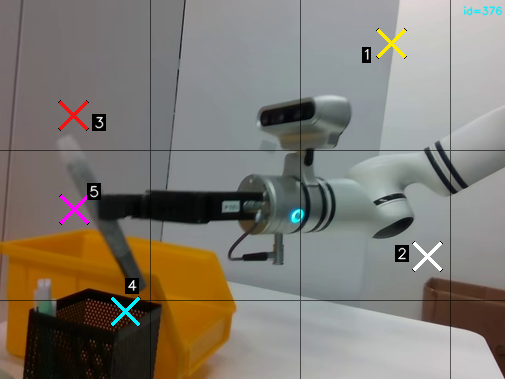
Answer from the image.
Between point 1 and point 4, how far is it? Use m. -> 0.676 meters
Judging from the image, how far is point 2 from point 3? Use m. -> 2.326 meters
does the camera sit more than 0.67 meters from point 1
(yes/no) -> Yes
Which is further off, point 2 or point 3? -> Point 2
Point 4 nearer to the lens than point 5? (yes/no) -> Yes
